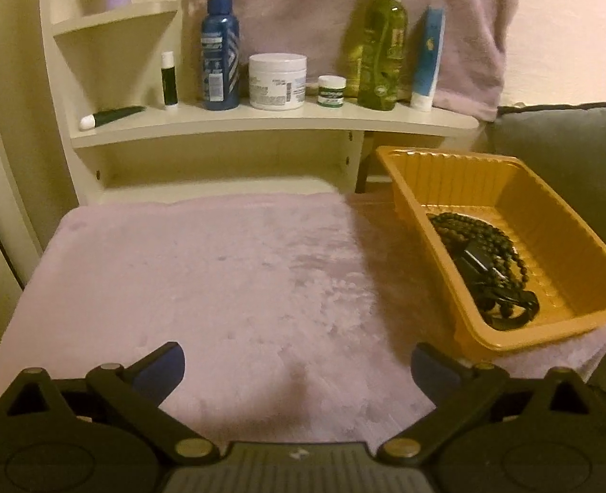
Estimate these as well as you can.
Q: Is there a white jar in view?
A: yes
Q: Estimate the camera's range to the point at (118, 275). In mm, please. Roughly is fine. Digits only.
A: 297
Q: Give me the depth of the cream shelf located at (259, 124). In mm, please. Roughly is fine. Digits only.
A: 356
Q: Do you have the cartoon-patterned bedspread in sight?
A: no
Q: Point to an orange plastic tray, then give the depth in mm.
A: (594, 262), 269 mm
Q: Next: depth of the point at (246, 165) minus depth of the point at (323, 492). In mm, please. Roughly is fine. Digits only.
A: 432
